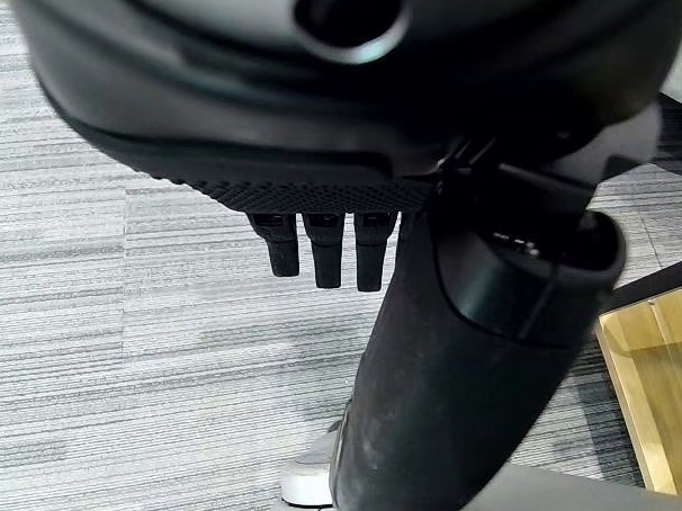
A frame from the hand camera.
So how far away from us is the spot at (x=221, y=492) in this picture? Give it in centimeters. around 44.3 cm
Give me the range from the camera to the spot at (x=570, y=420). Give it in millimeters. around 504 mm
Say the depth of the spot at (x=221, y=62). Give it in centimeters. around 4.6 cm
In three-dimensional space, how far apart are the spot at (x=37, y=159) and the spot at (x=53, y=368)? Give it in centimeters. around 34.8 cm
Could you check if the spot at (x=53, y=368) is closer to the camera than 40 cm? no
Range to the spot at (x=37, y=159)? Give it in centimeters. around 59.2 cm
